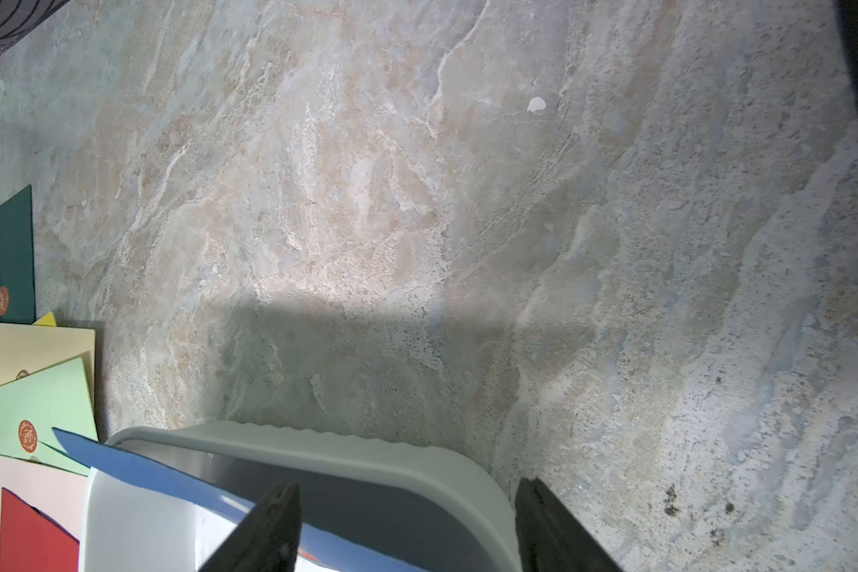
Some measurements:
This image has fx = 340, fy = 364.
fingertip distance (the pale green envelope located at <47, 398>): 15 in
Vertical TCP aim correction toward the red envelope located at <40, 551> (wrist cam): down
lateral correction for the red envelope located at <40, 551>: left: 13 in
